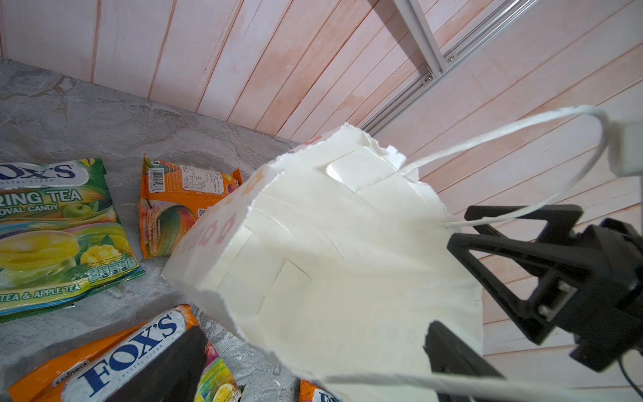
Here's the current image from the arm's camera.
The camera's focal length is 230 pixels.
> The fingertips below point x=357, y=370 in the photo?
No
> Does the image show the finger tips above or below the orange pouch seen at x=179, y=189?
Below
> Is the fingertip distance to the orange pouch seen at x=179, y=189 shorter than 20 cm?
No
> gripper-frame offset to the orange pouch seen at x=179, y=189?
Left by 18.9 cm, down by 3.4 cm and forward by 22.6 cm
